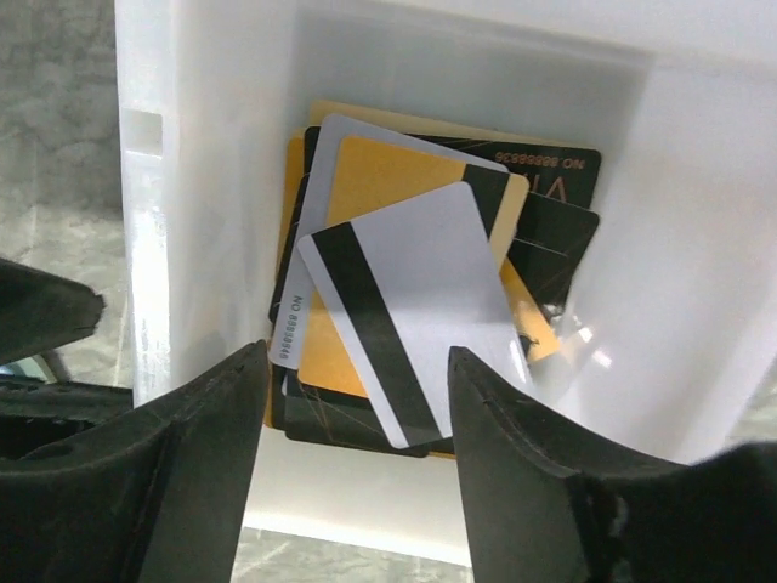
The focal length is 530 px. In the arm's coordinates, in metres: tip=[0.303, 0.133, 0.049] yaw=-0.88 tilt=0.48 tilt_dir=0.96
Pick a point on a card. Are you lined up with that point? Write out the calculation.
Card: pixel (385, 258)
Where the gripper would land: (363, 328)
Offset right in the picture ≈ 0.006 m
Offset up in the picture ≈ 0.023 m
Picture right, in the arm's axes = (cos(yaw), sin(yaw)) = (cos(-0.88), sin(-0.88)) = (0.637, -0.771)
Picture up, in the arm's axes = (-sin(yaw), cos(yaw)) = (0.771, 0.637)
Move = offset right × picture right + offset up × picture up = 0.006 × (0.637, -0.771) + 0.023 × (0.771, 0.637) = (0.022, 0.010) m
New position = tip + move = (0.303, 0.133) + (0.022, 0.010) = (0.325, 0.143) m
Length of the move = √(0.022² + 0.010²) = 0.024 m
Lined up (within 0.02 m)? 0.024 ≥ 0.02, so no
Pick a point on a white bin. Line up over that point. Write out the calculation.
White bin: pixel (714, 90)
Where the gripper would land: (363, 328)
Offset right in the picture ≈ 0.096 m
Offset up in the picture ≈ 0.069 m
Picture right, in the arm's axes = (cos(yaw), sin(yaw)) = (cos(-0.88), sin(-0.88)) = (0.637, -0.771)
Picture up, in the arm's axes = (-sin(yaw), cos(yaw)) = (0.771, 0.637)
Move = offset right × picture right + offset up × picture up = 0.096 × (0.637, -0.771) + 0.069 × (0.771, 0.637) = (0.114, -0.030) m
New position = tip + move = (0.303, 0.133) + (0.114, -0.030) = (0.417, 0.103) m
Length of the move = √(0.114² + (-0.030)²) = 0.118 m
Lined up already (within 0.02 m)? 0.118 ≥ 0.02, so no
